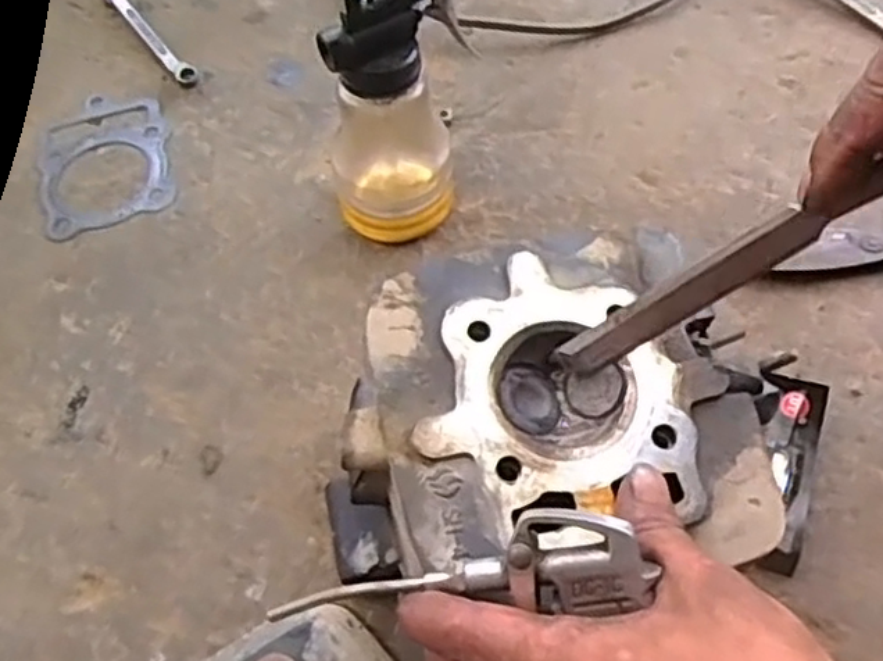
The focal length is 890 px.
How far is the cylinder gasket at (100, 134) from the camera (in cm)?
58.8
